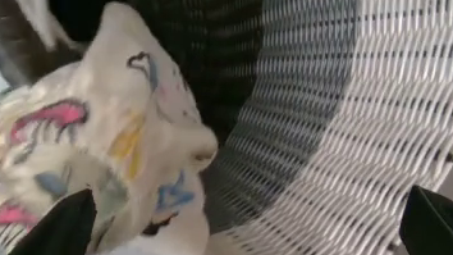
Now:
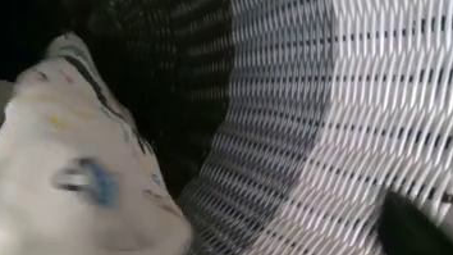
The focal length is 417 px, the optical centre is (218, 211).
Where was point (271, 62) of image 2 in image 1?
[298, 41]
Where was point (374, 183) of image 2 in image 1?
[386, 148]
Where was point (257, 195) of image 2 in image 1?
[279, 161]
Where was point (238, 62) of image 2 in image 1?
[266, 41]
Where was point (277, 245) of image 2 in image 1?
[295, 203]
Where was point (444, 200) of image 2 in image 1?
[448, 160]
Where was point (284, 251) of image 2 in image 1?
[302, 209]
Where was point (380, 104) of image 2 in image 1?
[396, 78]
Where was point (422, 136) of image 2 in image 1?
[432, 105]
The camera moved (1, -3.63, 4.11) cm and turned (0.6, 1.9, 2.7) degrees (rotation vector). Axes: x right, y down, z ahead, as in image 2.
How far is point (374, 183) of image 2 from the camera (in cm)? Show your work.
In image 1: (386, 148)
Lens distortion: small
Corrected for the turn = (386, 148) rotated by (-0.6, -1.9, -2.7) degrees = (367, 146)
Parallax in y = 146 − 183 = -37 px
Pixels from centre = 146 − 211 = -65 px
Depth = (focal length × move down − pixels from centre × move ahead) / parallax = (417 × (-3.63) − (-65) × 4.11) / (-37) = (-1513.71 − (-267.15)) / (-37) = -1246.56 / (-37) = 33.7 cm
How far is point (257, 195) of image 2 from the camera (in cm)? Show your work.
In image 1: (279, 161)
Lens distortion: small
Corrected for the turn = (279, 161) rotated by (-0.6, -1.9, -2.7) degrees = (263, 163)
Parallax in y = 163 − 195 = -32 px
Pixels from centre = 163 − 211 = -48 px
Depth = (focal length × move down − pixels from centre × move ahead) / parallax = (417 × (-3.63) − (-48) × 4.11) / (-32) = (-1513.71 − (-197.28)) / (-32) = -1316.43 / (-32) = 41.1 cm
